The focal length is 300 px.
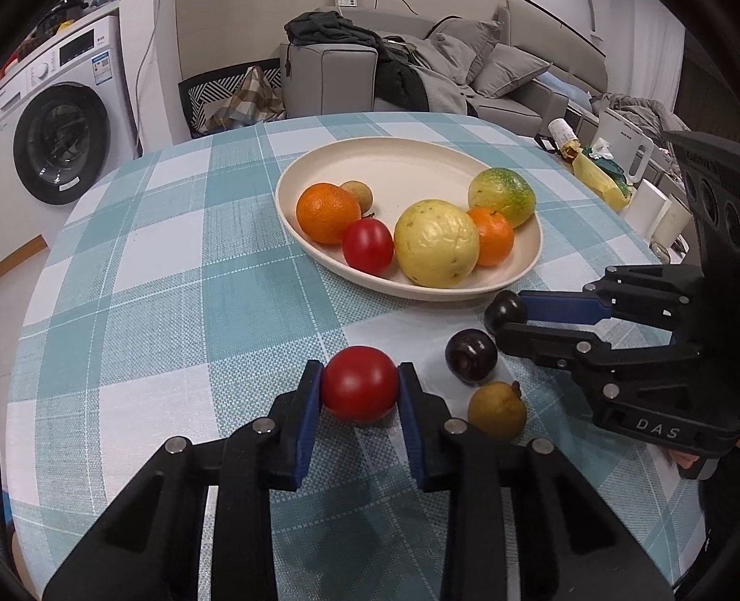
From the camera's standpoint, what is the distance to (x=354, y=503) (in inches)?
3.98

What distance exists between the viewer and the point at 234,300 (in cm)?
15.8

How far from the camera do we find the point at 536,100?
1102 millimetres

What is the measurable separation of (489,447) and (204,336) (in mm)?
144

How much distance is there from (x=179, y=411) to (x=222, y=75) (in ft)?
5.124

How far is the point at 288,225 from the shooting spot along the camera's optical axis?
0.157 meters

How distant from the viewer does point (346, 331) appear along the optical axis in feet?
0.504

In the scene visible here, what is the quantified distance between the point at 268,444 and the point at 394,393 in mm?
54

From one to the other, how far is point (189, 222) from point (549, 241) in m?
0.305

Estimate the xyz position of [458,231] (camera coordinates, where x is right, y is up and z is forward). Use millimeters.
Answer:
(43, 33, 137)

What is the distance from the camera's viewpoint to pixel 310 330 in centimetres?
15.1

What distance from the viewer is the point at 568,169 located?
60.8 centimetres

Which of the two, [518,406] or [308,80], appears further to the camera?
[308,80]

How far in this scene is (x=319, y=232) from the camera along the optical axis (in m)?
0.165

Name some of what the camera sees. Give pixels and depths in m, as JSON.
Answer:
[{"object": "cream plate", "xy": [416, 161], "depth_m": 0.261}, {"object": "tabletop", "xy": [143, 300], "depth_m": 0.149}, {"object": "loose red tomato", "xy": [361, 389], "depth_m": 0.103}]

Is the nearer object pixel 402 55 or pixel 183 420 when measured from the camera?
pixel 183 420

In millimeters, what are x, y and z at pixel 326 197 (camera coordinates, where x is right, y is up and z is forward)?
(-25, 59, 160)

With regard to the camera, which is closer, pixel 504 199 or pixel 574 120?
pixel 504 199
